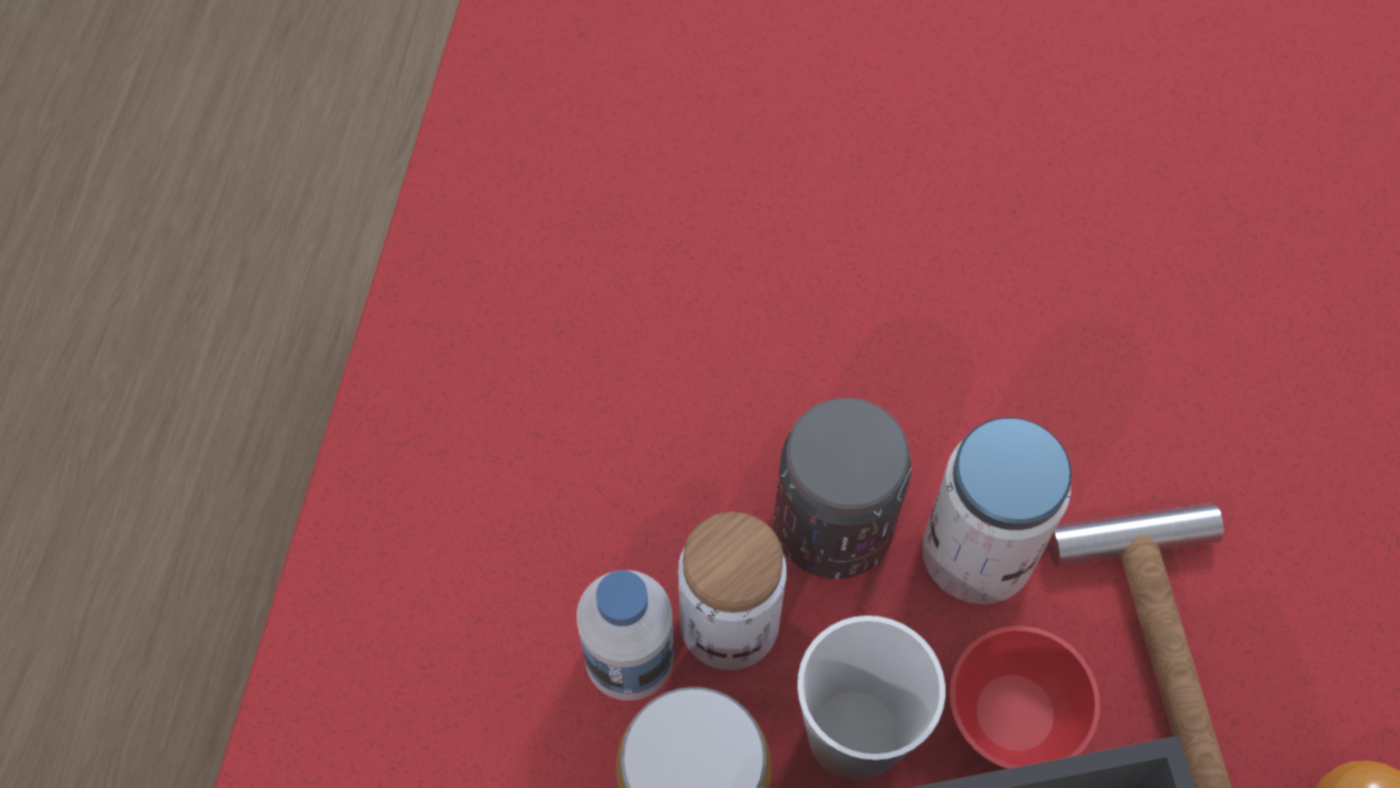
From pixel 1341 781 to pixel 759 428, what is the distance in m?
0.427

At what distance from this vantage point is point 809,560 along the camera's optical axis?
103.1 centimetres

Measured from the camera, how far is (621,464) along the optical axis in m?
1.092

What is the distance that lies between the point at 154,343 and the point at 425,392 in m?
1.009

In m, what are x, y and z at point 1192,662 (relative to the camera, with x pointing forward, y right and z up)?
(1.009, 0.311, -0.170)

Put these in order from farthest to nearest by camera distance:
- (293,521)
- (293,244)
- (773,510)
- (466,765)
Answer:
1. (293,244)
2. (293,521)
3. (773,510)
4. (466,765)

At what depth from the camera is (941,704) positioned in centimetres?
90.8

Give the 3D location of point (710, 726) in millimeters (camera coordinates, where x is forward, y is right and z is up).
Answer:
(911, 6, -190)

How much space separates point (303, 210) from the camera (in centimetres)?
208.6

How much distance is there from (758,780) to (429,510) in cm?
31.3

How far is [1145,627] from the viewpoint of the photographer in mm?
1023

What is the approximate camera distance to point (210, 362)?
78.15 inches

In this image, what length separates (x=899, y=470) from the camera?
0.959 metres

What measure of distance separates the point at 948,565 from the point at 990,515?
3.69 inches

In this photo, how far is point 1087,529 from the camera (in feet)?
3.422

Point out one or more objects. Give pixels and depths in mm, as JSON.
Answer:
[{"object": "jar", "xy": [731, 590], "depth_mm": 922}, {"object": "hammer", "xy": [1158, 612], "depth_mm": 1019}]

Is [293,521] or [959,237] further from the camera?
[293,521]

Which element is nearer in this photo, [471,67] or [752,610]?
[752,610]
